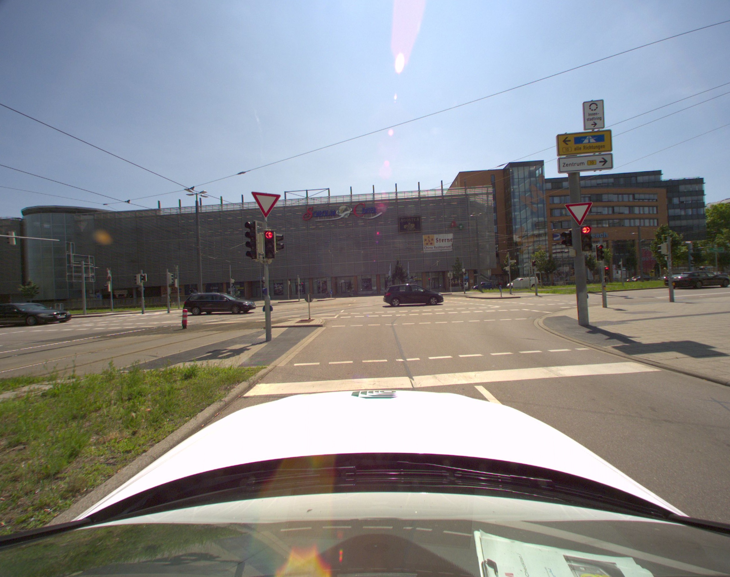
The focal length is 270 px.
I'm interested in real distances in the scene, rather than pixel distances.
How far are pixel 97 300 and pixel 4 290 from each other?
38196 mm

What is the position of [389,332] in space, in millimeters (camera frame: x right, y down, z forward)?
(659, 1483, 9117)

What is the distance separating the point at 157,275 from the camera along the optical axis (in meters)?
66.7

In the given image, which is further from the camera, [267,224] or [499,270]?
[499,270]

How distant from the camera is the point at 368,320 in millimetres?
12322

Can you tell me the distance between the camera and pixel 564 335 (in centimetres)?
770

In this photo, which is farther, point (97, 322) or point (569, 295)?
point (569, 295)

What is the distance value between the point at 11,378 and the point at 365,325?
8.52 metres

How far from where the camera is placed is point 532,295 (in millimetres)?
24934

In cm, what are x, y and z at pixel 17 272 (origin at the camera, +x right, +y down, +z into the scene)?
(-9155, -377, 7100)

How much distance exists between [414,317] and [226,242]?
2575 inches

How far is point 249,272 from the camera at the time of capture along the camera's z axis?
215 ft

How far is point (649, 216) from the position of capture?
6948cm

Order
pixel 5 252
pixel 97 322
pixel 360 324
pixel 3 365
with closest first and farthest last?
1. pixel 3 365
2. pixel 360 324
3. pixel 97 322
4. pixel 5 252

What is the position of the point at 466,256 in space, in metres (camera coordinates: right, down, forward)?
(22.11, -6.81, 62.58)

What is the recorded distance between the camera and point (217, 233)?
66.0 meters

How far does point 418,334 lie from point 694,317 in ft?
29.3

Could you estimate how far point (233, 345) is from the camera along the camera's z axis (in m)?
7.41

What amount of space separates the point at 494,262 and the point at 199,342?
64060mm

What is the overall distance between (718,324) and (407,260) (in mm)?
56427

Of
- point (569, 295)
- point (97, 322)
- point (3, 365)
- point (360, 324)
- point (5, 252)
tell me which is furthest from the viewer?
point (5, 252)

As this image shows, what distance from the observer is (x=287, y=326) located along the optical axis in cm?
1061

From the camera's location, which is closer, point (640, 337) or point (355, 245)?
point (640, 337)
